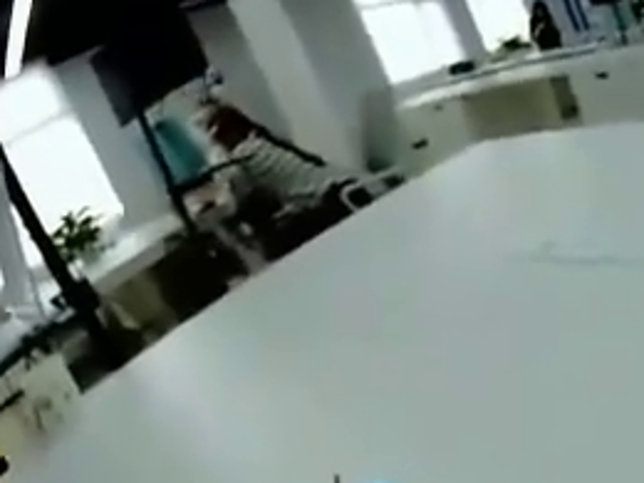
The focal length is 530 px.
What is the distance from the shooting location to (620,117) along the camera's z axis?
7.425ft

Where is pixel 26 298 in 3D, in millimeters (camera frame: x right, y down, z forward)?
(-476, 71, 745)

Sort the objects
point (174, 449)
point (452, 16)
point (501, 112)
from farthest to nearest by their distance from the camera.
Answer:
point (452, 16) > point (501, 112) > point (174, 449)

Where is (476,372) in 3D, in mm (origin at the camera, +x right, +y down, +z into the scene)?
(110, 90, 350)

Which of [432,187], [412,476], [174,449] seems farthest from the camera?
[432,187]

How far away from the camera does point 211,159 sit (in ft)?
6.22

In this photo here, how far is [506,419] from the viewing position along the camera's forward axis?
29.1 centimetres

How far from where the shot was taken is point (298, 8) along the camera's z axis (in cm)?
380.9

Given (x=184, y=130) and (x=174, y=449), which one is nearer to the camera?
(x=174, y=449)

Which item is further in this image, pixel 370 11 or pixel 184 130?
pixel 370 11

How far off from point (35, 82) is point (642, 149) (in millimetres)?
4299

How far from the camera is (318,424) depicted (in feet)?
1.22

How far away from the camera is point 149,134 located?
181.5cm

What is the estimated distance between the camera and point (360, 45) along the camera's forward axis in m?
4.17

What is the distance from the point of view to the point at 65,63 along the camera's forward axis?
12.662 ft

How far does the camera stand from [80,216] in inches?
118.35

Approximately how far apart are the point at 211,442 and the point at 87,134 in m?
4.13

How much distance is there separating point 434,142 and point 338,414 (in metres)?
3.09

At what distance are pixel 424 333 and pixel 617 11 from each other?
534.7 centimetres

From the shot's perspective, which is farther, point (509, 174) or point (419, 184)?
point (419, 184)

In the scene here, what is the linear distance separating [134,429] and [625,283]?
0.49 meters

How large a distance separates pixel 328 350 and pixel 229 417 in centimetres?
11.1

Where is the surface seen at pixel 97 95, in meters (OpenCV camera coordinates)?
(-1.847, -1.304, 4.014)
